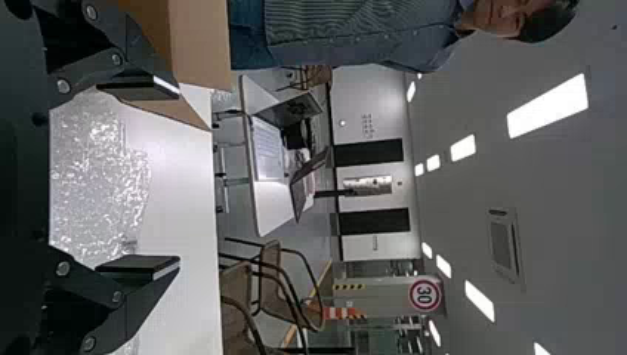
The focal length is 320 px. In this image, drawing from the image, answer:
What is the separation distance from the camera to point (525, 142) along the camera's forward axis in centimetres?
319.8

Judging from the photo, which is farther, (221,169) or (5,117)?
(221,169)

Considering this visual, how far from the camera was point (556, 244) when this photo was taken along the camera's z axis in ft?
9.227

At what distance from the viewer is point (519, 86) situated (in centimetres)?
322.1

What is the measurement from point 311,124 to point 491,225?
3.540 meters

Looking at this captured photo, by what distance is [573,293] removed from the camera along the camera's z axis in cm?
263.9

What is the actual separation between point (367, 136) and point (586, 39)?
18.266 ft

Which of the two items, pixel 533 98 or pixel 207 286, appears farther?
pixel 533 98

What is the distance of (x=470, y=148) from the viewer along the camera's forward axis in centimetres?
472.2

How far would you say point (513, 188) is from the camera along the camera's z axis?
3.518 metres

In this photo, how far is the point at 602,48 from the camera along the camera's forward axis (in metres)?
2.107

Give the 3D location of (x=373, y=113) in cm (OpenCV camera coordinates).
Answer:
(131.6, -150.7, 770.4)

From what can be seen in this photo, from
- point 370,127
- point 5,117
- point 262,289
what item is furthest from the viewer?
point 370,127

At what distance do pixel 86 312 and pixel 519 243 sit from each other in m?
4.134

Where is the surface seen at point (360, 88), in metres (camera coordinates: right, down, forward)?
(0.999, -2.113, 7.710)

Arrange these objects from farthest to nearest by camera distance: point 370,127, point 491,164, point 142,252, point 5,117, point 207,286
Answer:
point 370,127 → point 491,164 → point 207,286 → point 142,252 → point 5,117

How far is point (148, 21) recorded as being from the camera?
12.10 inches

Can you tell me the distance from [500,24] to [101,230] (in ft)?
3.568

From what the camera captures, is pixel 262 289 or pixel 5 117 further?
pixel 262 289

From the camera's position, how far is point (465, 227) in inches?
209.90

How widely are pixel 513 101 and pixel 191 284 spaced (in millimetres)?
3768

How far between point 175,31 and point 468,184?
17.442 feet

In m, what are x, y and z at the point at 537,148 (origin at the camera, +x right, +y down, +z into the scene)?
(2.050, -0.256, 2.982)
